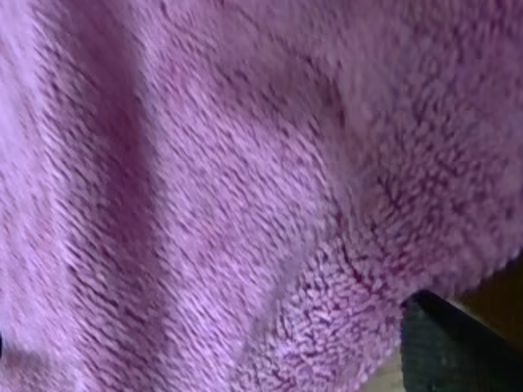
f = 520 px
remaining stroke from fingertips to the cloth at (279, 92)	35 millimetres
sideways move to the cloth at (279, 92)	right by 18 millimetres
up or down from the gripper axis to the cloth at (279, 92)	up
